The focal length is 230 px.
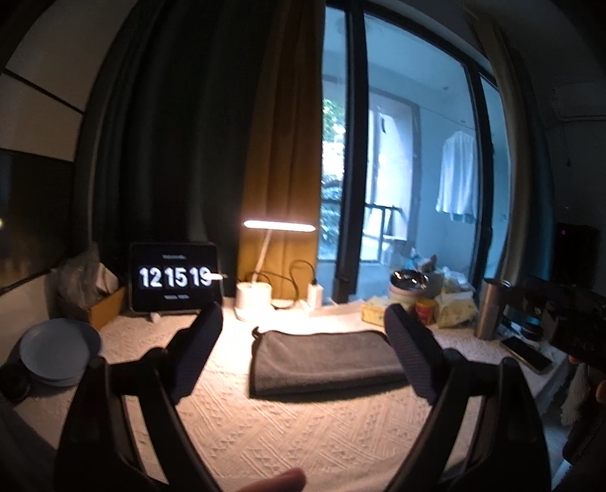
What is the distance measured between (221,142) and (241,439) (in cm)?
65.9

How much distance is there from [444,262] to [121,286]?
218.2cm

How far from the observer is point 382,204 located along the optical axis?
1530 mm

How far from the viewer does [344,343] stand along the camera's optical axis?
46.3 centimetres

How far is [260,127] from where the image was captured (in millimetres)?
561

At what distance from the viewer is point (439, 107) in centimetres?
131.2

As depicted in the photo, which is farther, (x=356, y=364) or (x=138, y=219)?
(x=138, y=219)

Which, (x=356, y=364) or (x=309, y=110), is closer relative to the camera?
(x=356, y=364)

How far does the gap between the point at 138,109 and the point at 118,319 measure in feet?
1.84

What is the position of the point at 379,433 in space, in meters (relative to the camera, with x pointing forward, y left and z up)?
(0.225, -0.106, -0.258)

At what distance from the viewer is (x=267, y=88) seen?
0.54 metres

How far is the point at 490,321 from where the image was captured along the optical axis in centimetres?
41.1

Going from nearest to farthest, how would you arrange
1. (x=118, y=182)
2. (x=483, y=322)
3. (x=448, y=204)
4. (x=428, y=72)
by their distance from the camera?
(x=483, y=322), (x=118, y=182), (x=428, y=72), (x=448, y=204)

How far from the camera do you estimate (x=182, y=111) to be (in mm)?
496

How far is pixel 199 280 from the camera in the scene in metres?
0.56

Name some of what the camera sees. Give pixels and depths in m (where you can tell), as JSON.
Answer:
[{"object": "dark grey towel", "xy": [322, 360], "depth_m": 0.398}, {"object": "clock tablet", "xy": [174, 278], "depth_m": 0.522}, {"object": "cream textured tablecloth", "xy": [288, 431], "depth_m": 0.234}, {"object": "phone", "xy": [526, 354]}, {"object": "lit desk lamp", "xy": [253, 295], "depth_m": 0.585}]

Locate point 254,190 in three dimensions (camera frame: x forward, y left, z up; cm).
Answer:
(59.8, 12.4, 14.4)

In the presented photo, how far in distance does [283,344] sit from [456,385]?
16.89 inches
